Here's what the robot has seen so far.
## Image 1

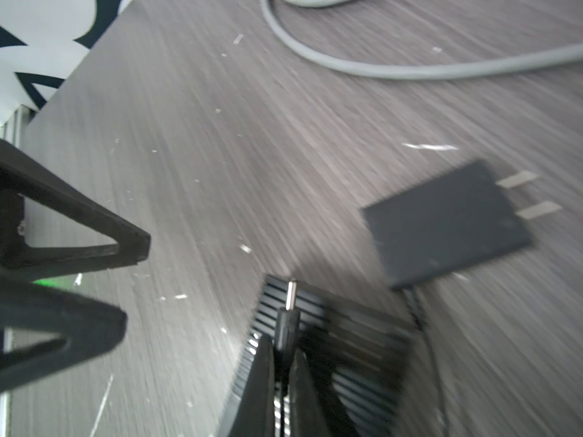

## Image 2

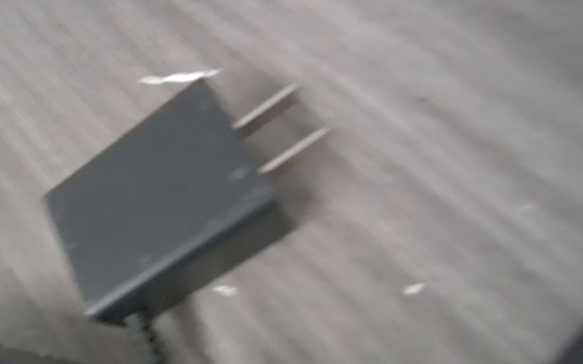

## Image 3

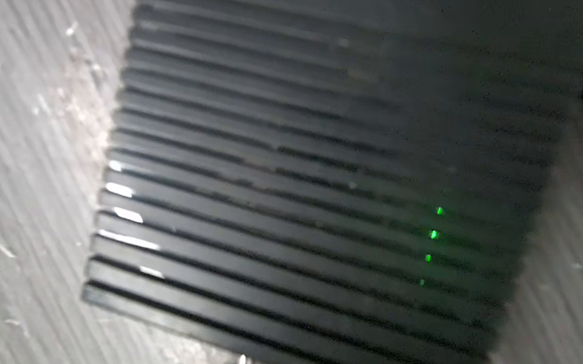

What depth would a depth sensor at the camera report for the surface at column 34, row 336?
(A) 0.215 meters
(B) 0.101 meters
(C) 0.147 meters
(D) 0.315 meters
B
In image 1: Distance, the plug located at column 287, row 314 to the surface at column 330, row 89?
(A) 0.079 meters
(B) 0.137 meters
B
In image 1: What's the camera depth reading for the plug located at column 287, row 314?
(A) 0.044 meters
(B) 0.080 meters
B
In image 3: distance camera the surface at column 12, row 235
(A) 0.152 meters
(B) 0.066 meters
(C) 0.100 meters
C
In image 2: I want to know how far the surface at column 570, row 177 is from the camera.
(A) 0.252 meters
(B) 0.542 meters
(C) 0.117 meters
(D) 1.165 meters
C
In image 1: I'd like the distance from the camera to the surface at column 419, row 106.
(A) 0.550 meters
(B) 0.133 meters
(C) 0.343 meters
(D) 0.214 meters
B
